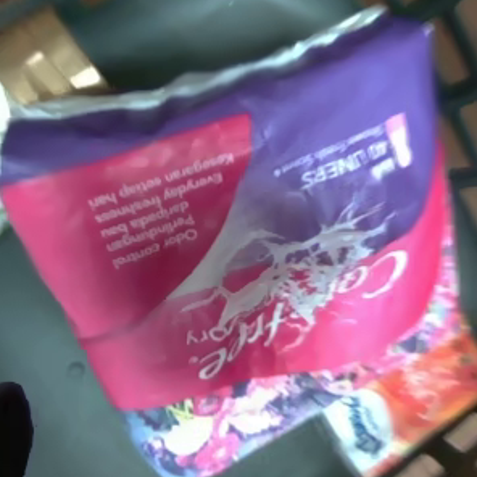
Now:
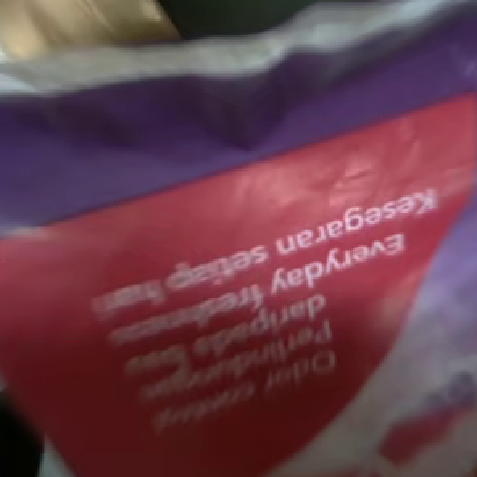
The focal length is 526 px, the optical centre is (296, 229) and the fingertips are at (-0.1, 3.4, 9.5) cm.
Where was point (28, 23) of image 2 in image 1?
[27, 85]
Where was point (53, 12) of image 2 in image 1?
[42, 79]
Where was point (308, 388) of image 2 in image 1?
[184, 247]
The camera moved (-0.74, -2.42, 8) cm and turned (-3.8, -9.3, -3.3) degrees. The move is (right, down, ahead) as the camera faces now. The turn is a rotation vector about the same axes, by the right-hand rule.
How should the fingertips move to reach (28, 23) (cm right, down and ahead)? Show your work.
Match in image 1: (27, 85)
Lens distortion: small
With the camera's turn undone = (27, 85) rotated by (3.8, 9.3, 3.3) degrees = (132, 45)
Shift in x = 132 − 28 = 104 px
Pixels from centre = 132 − 296 = -164 px
Depth = (focal length × move right − pixels from centre × move ahead) ÷ shift = (526 × (-0.74) − (-164) × 8) ÷ 104 = (-389.24 − (-1312)) ÷ 104 = 922.76 ÷ 104 = 8.9 cm
Right of the camera = (x − centre x) × depth ÷ focal length = (28 − 296) × 8.9 ÷ 526 = -4.5 cm
Down from the camera = (y − centre y) × depth ÷ focal length = (23 − 229) × 8.9 ÷ 526 = -3.5 cm
Offset = (right, down, depth) − fingertips = (-4.5, -3.5, 8.9) − (-0.1, 3.4, 9.5) = (-4.4, -6.9, -0.6) cm
If I closed now, would that point be between the fingertips? no
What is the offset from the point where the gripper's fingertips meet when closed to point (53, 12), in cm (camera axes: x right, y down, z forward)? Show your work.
Match in image 1: (42, 79)
Lens distortion: small
With the camera's turn undone = (42, 79) rotated by (3.8, 9.3, 3.3) degrees = (146, 39)
Shift in x = 146 − 53 = 93 px
Pixels from centre = 146 − 296 = -150 px
Depth = (focal length × move right − pixels from centre × move ahead) ÷ shift = (526 × (-0.74) − (-150) × 8) ÷ 93 = (-389.24 − (-1200)) ÷ 93 = 810.76 ÷ 93 = 8.7 cm
Right of the camera = (x − centre x) × depth ÷ focal length = (53 − 296) × 8.7 ÷ 526 = -4.0 cm
Down from the camera = (y − centre y) × depth ÷ focal length = (12 − 229) × 8.7 ÷ 526 = -3.6 cm
Offset = (right, down, depth) − fingertips = (-4.0, -3.6, 8.7) − (-0.1, 3.4, 9.5) = (-3.9, -7.0, -0.8) cm
If I closed now, would that point be between the fingertips? no
